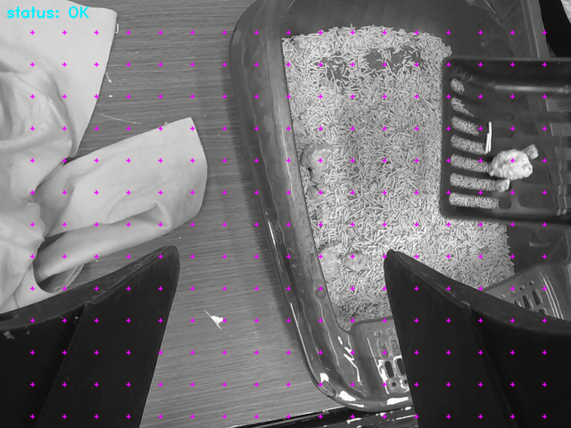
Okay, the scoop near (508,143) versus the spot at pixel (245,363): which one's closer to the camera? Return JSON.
{"estimate": "scoop near (508,143)"}
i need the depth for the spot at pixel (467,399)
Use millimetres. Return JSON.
{"estimate_mm": 83}
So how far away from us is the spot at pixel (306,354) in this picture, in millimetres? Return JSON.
{"estimate_mm": 262}
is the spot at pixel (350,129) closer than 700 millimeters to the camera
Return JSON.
{"estimate": true}
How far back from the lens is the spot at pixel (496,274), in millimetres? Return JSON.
{"estimate_mm": 350}
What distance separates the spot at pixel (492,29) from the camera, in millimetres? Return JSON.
{"estimate_mm": 325}
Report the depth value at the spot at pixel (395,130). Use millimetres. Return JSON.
{"estimate_mm": 345}
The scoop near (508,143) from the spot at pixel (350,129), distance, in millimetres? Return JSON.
{"estimate_mm": 154}
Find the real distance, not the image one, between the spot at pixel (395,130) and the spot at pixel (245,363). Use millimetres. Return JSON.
{"estimate_mm": 266}
